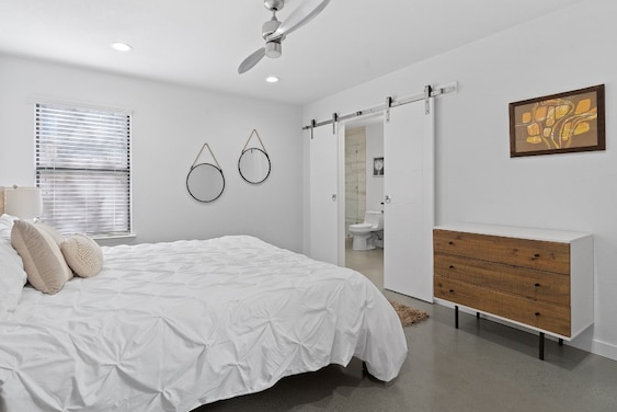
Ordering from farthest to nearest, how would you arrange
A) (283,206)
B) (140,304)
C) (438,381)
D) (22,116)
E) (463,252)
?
(283,206) → (22,116) → (463,252) → (438,381) → (140,304)

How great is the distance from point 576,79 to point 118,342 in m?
3.38

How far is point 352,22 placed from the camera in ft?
9.04

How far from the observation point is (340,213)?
488 cm

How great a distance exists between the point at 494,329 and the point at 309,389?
5.99 ft

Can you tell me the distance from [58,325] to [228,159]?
351cm

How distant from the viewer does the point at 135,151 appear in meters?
4.03

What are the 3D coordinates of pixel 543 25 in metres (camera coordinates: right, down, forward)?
(1.85, -1.42, 2.75)

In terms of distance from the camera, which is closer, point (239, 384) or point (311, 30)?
point (239, 384)

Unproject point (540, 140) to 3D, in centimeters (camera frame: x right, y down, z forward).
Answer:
(184, -52, 279)

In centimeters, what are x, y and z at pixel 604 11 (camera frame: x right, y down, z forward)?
(207, -137, 246)

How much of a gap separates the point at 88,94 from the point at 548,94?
4.43 meters

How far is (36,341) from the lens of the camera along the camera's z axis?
1319mm

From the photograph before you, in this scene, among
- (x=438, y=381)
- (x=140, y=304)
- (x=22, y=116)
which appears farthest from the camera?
(x=22, y=116)

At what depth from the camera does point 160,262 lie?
98.1 inches

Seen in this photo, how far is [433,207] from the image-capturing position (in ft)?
11.7

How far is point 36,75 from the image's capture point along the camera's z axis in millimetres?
3429

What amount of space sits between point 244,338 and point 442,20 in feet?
9.04

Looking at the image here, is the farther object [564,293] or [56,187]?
[56,187]

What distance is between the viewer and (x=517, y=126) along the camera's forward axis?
292cm

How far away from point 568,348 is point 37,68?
212 inches

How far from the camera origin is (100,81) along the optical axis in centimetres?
377

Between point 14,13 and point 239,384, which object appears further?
point 14,13
